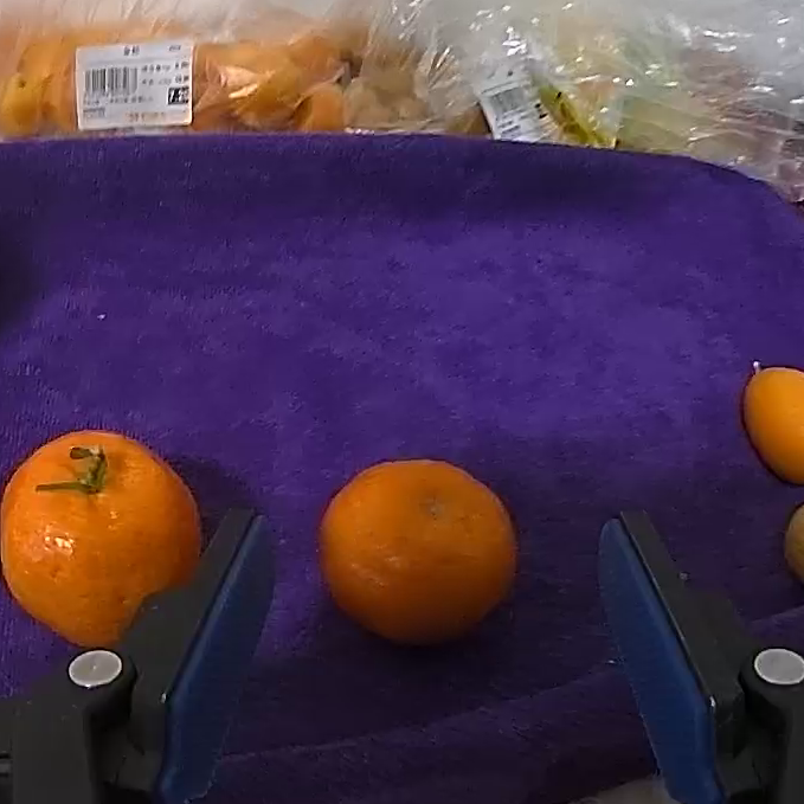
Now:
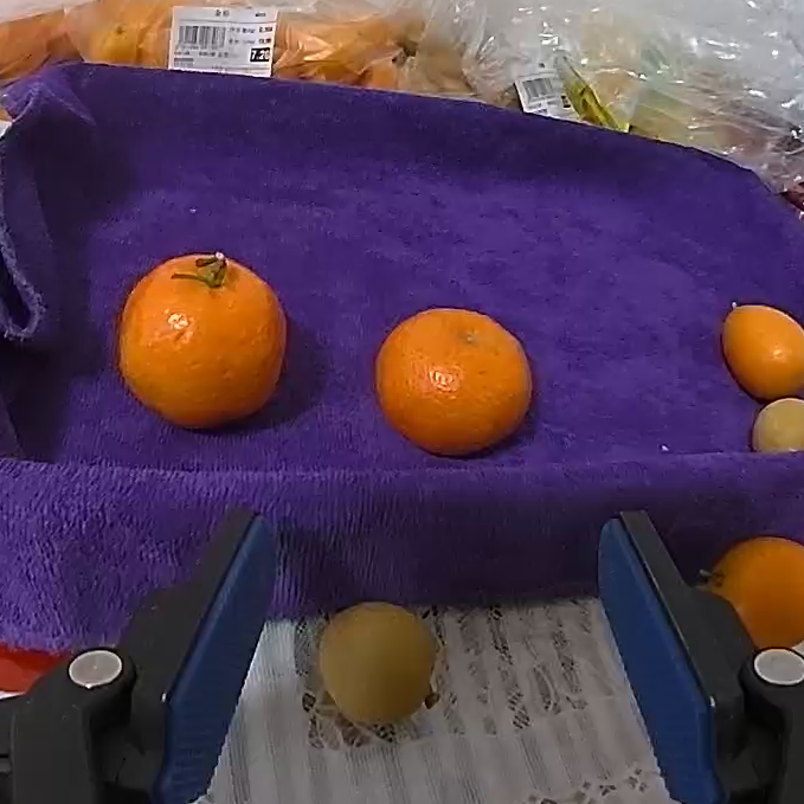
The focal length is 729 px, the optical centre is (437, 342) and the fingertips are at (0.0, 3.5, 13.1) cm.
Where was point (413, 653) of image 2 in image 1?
out of view
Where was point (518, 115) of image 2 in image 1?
[484, 143]
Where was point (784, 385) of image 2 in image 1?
out of view
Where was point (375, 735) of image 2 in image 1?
out of view
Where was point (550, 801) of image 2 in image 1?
out of view
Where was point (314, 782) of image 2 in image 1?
out of view
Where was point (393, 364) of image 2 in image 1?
[341, 546]
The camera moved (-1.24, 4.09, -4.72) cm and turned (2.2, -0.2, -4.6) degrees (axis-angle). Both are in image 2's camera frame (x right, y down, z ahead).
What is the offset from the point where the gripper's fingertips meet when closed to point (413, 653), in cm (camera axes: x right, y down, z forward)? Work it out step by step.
Same point in image 1: out of view, so can't triangulate
Depth ≈ 13.8 cm
Right of the camera ≈ -0.5 cm
Down from the camera ≈ 6.3 cm
From the fingertips = (right, down, depth) - fingertips = (-0.5, 6.3, 13.8) - (0.0, 3.5, 13.1) = (-0.5, 2.8, 0.7) cm
Between the fingers? no
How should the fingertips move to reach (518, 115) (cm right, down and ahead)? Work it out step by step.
Same point in image 1: (484, 143)
Lens distortion: too large to triangulate
Depth ≈ 32.3 cm
Right of the camera ≈ 3.7 cm
Down from the camera ≈ -10.5 cm
From the fingertips = (right, down, depth) - fingertips = (3.7, -10.5, 32.3) - (0.0, 3.5, 13.1) = (3.7, -14.0, 19.2) cm
Between the fingers? no
